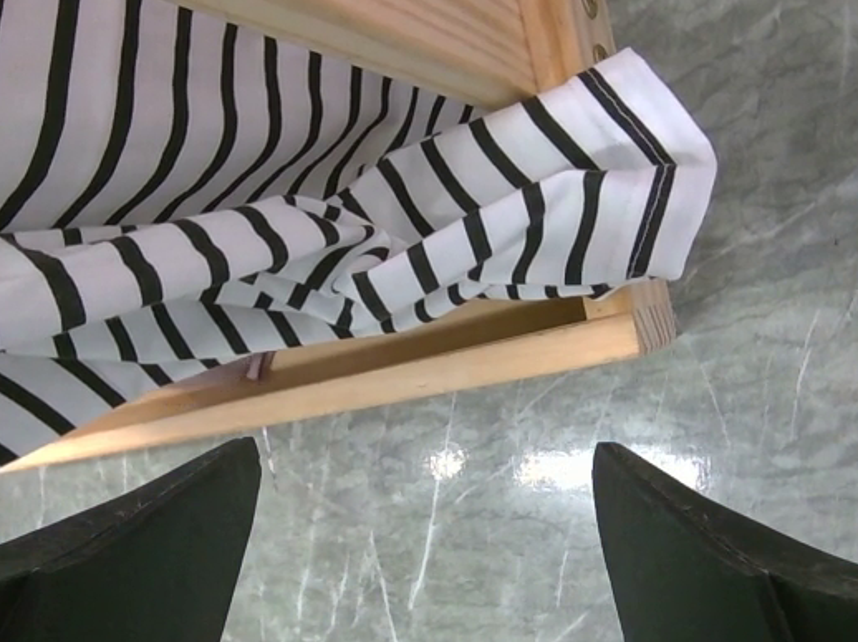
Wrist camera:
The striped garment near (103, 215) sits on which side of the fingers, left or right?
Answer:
Left
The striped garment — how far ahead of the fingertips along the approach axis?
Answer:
Approximately 0.056 meters
